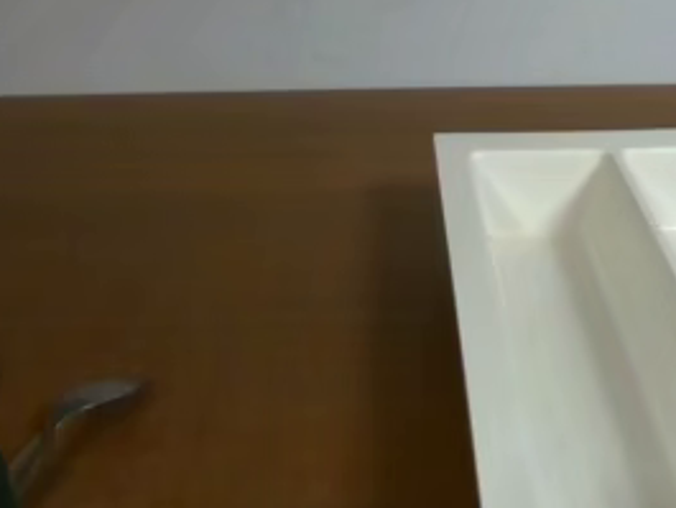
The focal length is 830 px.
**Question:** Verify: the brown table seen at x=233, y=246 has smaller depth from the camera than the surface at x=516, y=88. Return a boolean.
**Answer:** True

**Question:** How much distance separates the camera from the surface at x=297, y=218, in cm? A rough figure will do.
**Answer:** Approximately 47 centimeters

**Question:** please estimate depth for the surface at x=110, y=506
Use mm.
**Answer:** Approximately 314 millimeters

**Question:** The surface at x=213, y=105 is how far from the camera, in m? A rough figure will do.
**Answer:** Approximately 0.60 meters

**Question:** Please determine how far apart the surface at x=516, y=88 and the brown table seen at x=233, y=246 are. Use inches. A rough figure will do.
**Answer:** Approximately 11 inches

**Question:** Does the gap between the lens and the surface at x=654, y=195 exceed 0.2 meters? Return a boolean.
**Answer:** True

